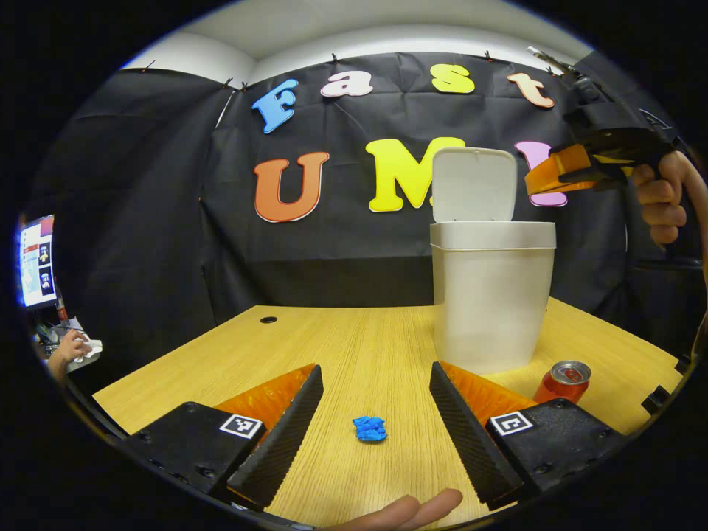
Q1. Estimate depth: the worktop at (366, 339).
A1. about 0.48 metres

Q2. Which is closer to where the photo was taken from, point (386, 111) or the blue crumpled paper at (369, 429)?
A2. the blue crumpled paper at (369, 429)

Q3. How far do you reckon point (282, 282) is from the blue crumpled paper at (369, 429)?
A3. about 0.65 metres

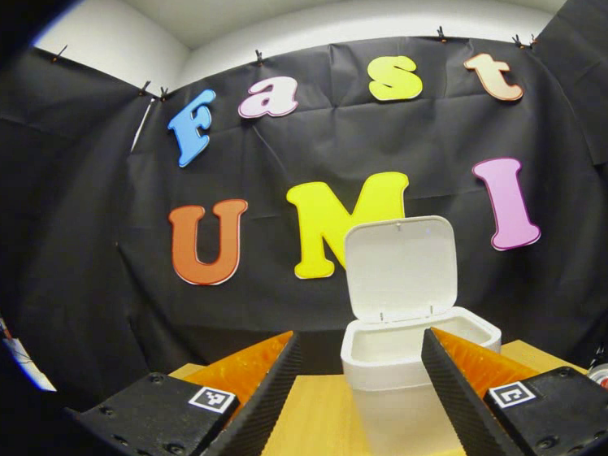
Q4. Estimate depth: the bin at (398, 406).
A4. about 0.20 metres

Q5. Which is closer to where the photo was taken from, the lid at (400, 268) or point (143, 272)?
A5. the lid at (400, 268)

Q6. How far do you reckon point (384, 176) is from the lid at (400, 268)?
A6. about 0.39 metres

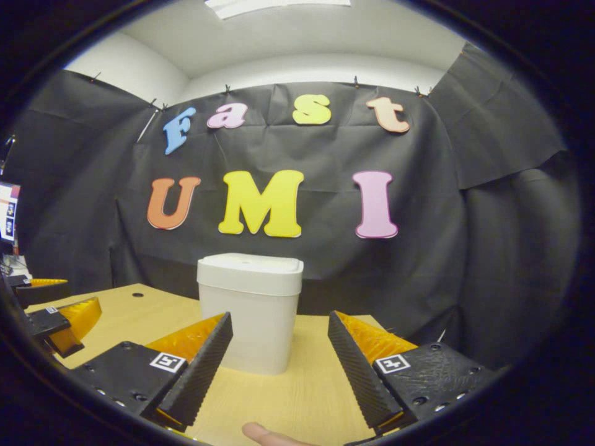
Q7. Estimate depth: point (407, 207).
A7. about 0.70 metres

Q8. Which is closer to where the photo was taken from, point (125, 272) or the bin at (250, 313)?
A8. the bin at (250, 313)

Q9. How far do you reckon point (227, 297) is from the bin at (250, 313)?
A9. about 0.05 metres

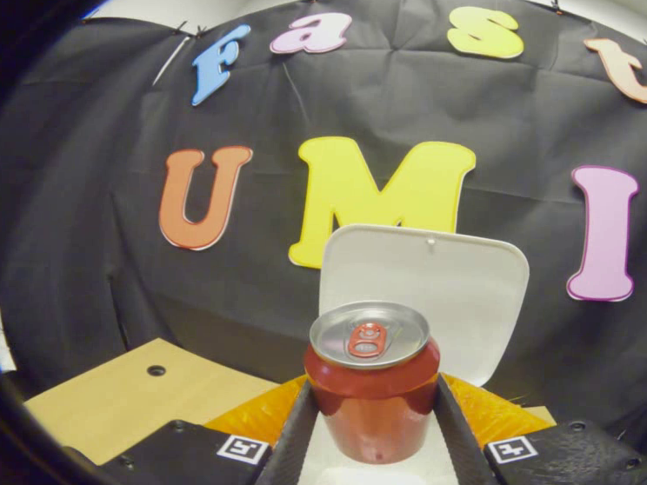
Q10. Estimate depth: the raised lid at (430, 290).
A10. about 0.23 metres

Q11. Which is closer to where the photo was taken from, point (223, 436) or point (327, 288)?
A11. point (223, 436)

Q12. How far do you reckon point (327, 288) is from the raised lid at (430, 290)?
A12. about 0.10 metres

